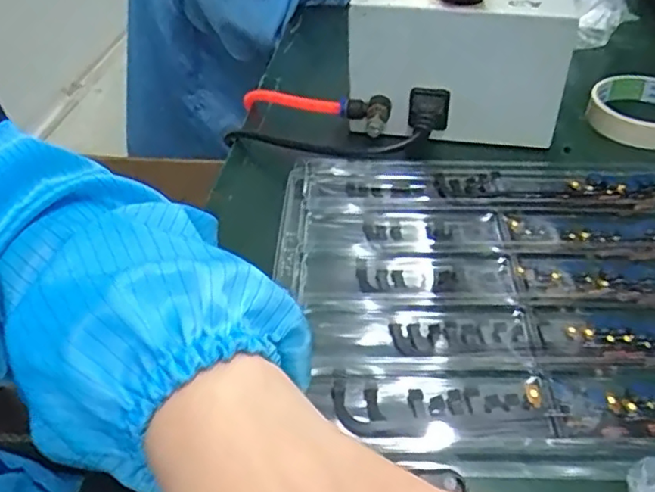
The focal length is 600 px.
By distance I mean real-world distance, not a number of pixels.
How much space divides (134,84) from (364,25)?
2.108 feet

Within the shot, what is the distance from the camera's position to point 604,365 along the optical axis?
0.294 metres

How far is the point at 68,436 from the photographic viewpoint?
21.8 centimetres

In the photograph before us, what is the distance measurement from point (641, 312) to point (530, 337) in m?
0.068

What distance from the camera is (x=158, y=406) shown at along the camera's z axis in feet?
0.642

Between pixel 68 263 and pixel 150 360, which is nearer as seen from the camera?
pixel 150 360

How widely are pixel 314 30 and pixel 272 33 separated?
0.051 metres

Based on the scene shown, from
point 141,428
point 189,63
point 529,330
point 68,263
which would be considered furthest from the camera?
point 189,63

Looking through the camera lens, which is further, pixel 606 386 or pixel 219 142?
pixel 219 142

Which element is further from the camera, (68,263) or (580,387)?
(580,387)

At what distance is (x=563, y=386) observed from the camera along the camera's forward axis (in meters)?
0.284

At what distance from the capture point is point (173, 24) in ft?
2.561

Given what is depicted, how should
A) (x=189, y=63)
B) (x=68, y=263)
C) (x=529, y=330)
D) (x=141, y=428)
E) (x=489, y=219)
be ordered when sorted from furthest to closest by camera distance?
(x=189, y=63) → (x=489, y=219) → (x=529, y=330) → (x=68, y=263) → (x=141, y=428)

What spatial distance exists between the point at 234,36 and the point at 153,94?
0.276 meters

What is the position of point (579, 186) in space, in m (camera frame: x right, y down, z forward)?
(0.171, -0.040, 0.398)

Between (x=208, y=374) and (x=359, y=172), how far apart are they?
9.73 inches

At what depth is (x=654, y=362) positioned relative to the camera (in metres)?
0.297

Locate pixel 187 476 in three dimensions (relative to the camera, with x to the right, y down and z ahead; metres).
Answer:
(-0.041, 0.067, 0.181)

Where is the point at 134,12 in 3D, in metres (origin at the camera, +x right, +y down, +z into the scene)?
(-0.271, -0.329, 0.852)

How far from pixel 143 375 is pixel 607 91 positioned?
1.499 ft

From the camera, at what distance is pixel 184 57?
81.1cm

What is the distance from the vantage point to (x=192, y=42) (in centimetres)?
78.8

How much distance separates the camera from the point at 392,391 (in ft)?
0.961
